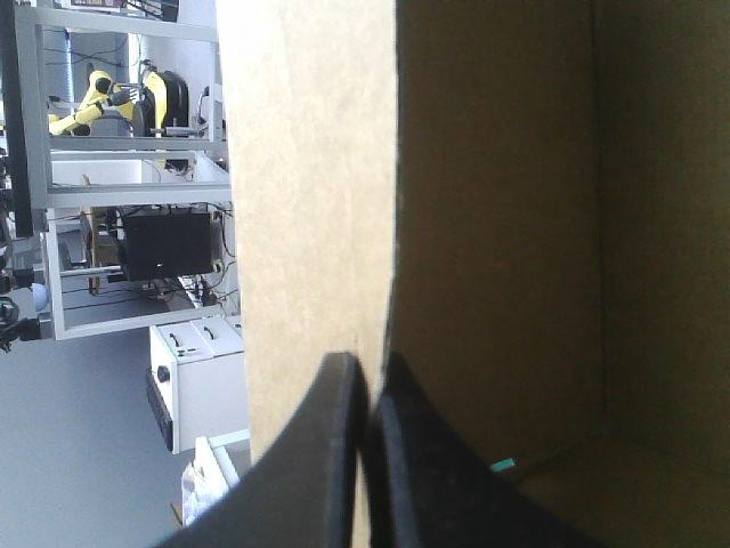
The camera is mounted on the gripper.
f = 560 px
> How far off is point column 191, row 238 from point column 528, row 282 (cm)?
About 87.7 cm
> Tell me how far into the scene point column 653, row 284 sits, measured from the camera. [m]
About 0.223 m
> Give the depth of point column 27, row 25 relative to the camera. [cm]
About 85.5 cm
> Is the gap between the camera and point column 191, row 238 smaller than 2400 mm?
Yes
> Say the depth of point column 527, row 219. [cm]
About 21.5 cm
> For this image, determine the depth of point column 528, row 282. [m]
About 0.216 m
